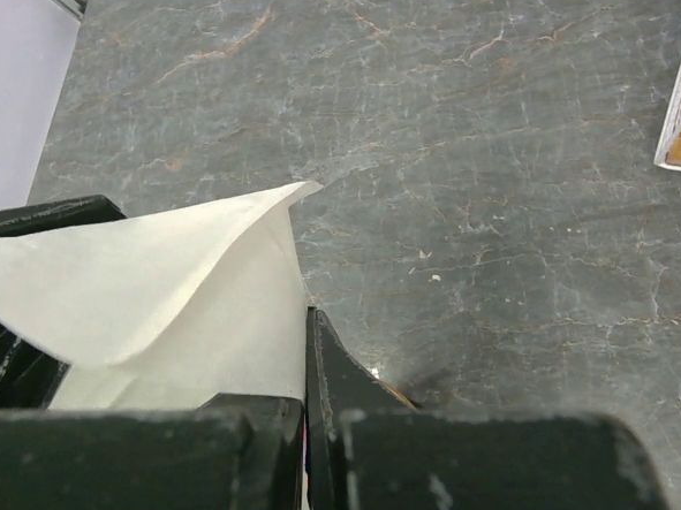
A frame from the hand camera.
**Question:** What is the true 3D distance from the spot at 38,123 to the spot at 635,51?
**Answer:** 79.4 cm

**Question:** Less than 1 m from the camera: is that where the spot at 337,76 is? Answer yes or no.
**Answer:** Yes

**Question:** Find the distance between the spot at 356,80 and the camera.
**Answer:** 53.7 cm

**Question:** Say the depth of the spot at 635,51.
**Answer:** 44.2 cm

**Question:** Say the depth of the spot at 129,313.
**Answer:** 9.6 cm

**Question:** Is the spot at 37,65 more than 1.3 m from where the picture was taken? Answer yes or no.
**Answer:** No

